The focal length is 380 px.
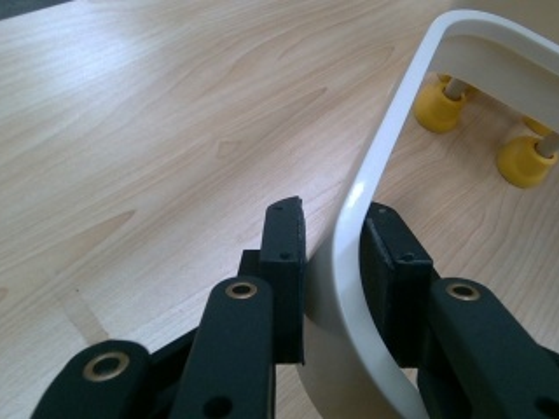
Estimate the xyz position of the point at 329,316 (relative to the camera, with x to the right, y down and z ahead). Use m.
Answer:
(0.011, 0.023, 0.081)

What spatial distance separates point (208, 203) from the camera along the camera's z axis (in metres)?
0.235

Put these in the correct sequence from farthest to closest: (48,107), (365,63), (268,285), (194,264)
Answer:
(365,63) → (48,107) → (194,264) → (268,285)

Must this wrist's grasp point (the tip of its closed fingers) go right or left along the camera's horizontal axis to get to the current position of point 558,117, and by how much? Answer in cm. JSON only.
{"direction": "right", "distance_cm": 12.8}

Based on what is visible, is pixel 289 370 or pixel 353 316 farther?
pixel 289 370

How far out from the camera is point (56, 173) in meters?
0.230

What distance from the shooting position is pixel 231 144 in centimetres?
26.2

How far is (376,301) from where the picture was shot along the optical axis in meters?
0.082

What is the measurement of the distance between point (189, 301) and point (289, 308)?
0.139 m

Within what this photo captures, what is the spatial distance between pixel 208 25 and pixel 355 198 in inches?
11.31

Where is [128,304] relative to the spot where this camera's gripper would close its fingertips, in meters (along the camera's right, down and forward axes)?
(-0.092, 0.042, 0.086)

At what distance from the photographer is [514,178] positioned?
0.280m

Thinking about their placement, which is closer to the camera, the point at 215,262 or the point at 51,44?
the point at 215,262

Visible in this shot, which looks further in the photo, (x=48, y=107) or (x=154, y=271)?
(x=48, y=107)

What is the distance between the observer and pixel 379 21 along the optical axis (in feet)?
1.205

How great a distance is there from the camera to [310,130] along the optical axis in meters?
0.279

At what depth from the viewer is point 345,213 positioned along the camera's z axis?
90 millimetres

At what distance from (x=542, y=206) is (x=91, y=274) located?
31.0 cm

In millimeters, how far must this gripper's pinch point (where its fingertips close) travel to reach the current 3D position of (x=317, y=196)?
139

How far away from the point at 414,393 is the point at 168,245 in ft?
0.570

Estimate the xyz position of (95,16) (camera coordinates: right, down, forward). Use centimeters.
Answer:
(-14.6, -15.4, 30.6)

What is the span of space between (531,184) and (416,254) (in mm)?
261

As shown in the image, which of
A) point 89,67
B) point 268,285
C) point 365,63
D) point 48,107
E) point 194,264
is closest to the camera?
point 268,285

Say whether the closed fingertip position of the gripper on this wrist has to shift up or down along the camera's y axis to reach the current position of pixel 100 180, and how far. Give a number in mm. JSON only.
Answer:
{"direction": "up", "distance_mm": 25}

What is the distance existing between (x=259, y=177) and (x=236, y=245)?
2.03 inches

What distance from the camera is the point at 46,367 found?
17.9 cm

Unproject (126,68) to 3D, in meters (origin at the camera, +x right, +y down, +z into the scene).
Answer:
(-0.112, -0.103, 0.282)
